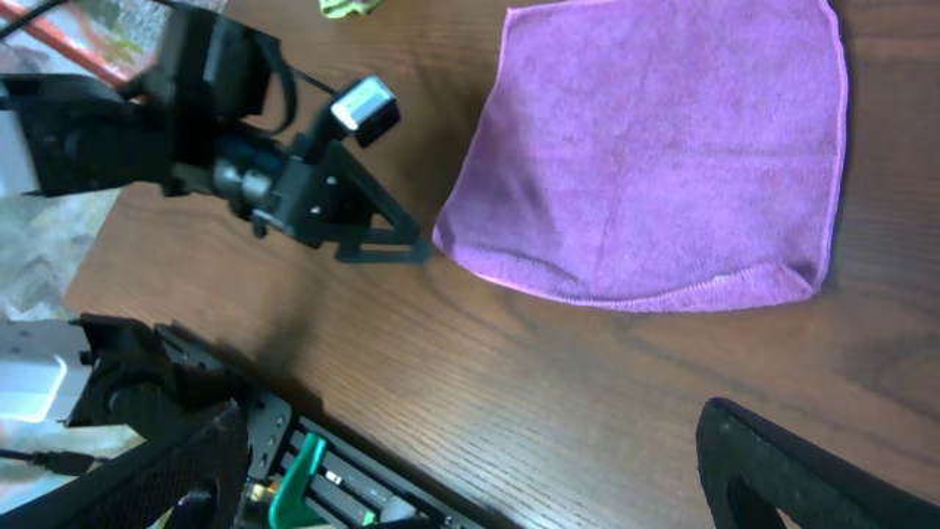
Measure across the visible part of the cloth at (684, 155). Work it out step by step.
True size ≈ 29.2 cm
Edges: (467, 155), (842, 155)
Size in the image = 842 − 467 = 375 px
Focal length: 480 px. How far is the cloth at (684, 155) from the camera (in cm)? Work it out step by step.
Depth = focal length × true size ÷ size in the image = 480 × 29.2 ÷ 375 = 37.4 cm
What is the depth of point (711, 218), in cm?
33.7
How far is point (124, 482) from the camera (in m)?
0.063
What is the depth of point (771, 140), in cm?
33.4
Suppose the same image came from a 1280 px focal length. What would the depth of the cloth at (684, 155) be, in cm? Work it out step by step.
Depth = focal length × true size ÷ size in the image = 1280 × 29.2 ÷ 375 = 99.7 cm
